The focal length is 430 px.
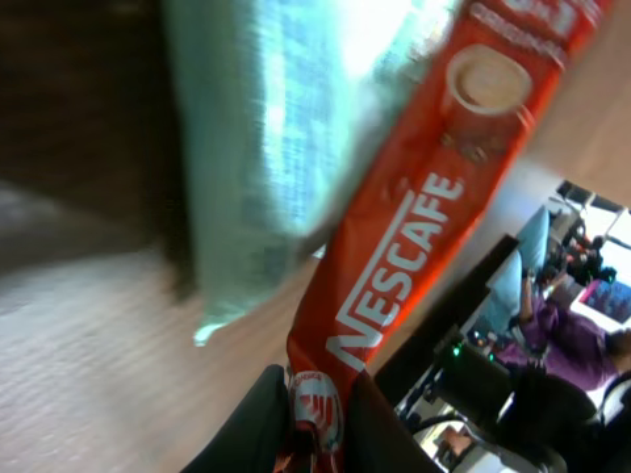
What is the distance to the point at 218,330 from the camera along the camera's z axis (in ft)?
0.434

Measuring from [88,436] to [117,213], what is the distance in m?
0.068

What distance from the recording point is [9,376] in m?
0.081

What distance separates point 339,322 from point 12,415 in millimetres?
71

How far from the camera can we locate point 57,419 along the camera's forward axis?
0.098 meters

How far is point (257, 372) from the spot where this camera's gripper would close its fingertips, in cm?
8.4

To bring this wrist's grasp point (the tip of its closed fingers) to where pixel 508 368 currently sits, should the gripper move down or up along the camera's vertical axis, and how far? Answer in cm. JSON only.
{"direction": "down", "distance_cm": 9.3}

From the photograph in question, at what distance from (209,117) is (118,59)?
0.016 m

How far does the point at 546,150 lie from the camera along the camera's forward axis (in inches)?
17.10

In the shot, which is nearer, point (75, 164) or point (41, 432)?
point (75, 164)

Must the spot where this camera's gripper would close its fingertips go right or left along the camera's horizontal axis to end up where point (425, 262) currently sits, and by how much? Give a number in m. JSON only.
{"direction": "right", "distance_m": 0.024}

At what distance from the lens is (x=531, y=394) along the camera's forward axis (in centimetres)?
37.1

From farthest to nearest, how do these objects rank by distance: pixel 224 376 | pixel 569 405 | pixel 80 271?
pixel 569 405, pixel 224 376, pixel 80 271

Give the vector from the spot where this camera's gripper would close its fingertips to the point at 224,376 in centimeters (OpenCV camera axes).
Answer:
(-3.0, 1.6, 5.7)

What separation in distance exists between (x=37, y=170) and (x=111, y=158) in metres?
0.012

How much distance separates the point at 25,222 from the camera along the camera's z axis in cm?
6.8

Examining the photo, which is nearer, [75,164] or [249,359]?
[75,164]

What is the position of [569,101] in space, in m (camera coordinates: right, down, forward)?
(0.234, -0.124, 0.393)

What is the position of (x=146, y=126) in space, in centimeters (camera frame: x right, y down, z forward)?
(-3.0, -2.0, 7.5)

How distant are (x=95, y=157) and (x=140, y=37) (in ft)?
0.068

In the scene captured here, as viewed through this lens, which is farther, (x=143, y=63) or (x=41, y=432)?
(x=41, y=432)

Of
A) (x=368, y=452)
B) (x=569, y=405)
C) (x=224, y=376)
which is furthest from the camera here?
(x=569, y=405)

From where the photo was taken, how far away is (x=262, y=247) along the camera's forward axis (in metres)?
0.085

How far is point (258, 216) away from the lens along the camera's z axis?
0.081 m

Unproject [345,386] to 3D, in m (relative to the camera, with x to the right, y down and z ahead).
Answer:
(0.006, 0.029, 0.082)

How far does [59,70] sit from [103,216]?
2.7 cm

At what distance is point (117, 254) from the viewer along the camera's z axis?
0.086 metres
